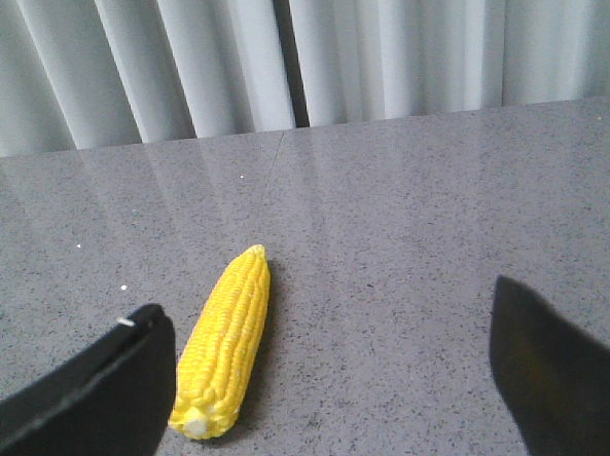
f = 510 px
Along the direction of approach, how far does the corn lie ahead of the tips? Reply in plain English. The approach depth from the fingertips to the corn is about 0.174 meters.
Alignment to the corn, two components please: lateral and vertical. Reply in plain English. Lining up the fingers on the corn means moving them 0.074 meters to the left and 0.140 meters down.
